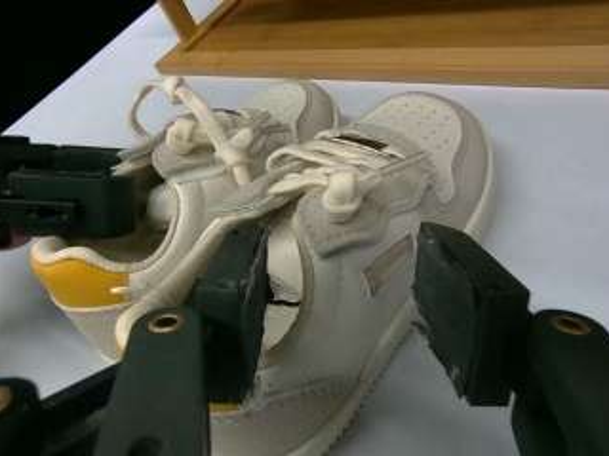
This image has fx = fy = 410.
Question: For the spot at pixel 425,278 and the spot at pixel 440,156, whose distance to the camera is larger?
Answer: As for the spot at pixel 425,278 and the spot at pixel 440,156, the farther away is the spot at pixel 440,156.

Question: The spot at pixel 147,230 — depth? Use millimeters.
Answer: The depth of the spot at pixel 147,230 is 161 mm.

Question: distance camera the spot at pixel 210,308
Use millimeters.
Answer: The depth of the spot at pixel 210,308 is 73 mm.

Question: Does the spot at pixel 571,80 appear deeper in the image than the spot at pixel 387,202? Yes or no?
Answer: Yes.

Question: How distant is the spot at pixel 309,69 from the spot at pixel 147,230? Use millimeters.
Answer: From the spot at pixel 147,230 to the spot at pixel 309,69 it is 164 mm.

